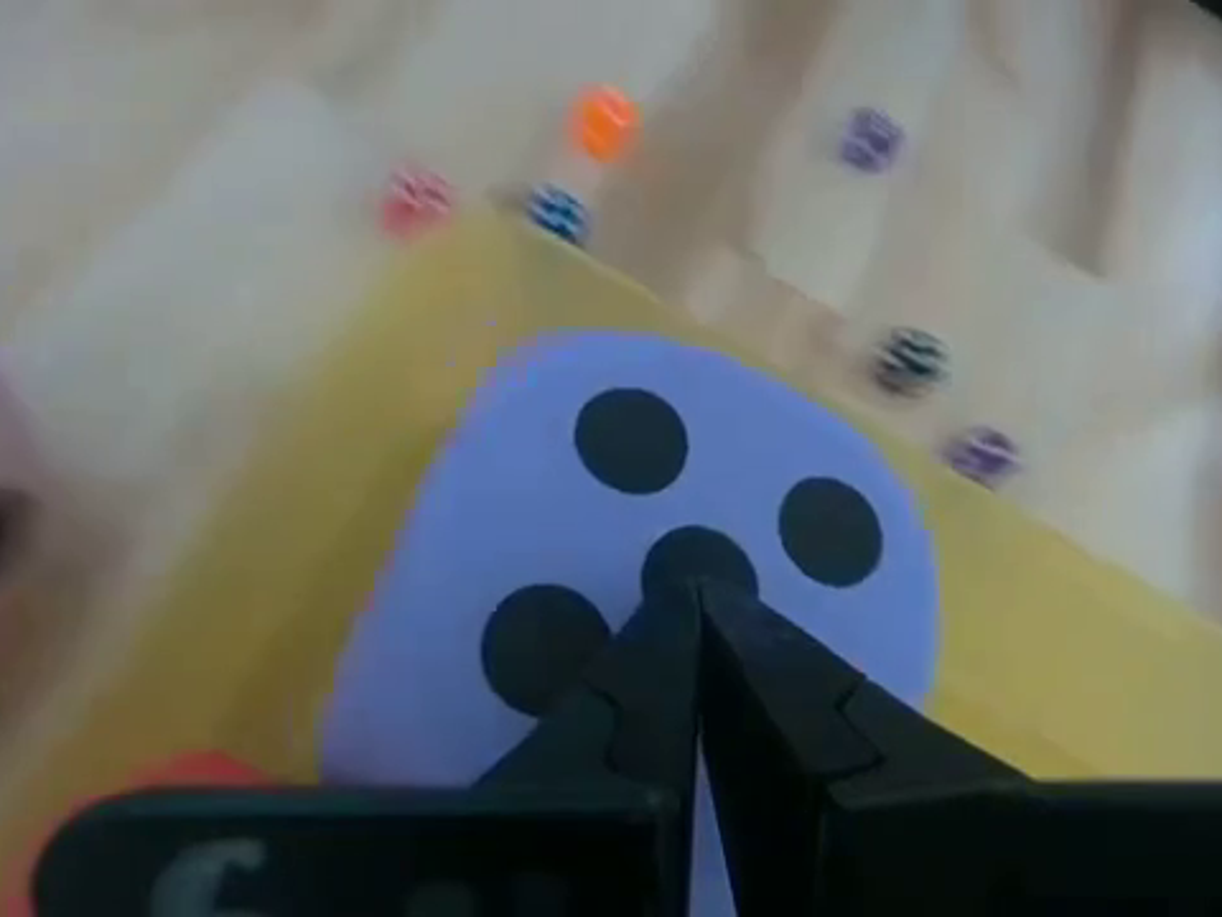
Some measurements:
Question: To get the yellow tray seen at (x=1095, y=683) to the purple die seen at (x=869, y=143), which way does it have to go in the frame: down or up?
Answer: up

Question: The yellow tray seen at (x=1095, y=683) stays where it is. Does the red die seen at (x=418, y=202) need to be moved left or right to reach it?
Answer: right

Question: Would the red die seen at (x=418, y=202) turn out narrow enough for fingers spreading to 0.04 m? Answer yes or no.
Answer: yes

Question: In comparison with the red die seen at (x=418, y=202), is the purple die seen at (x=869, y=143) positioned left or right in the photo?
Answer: right

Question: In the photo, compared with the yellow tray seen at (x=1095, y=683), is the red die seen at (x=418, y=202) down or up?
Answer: up

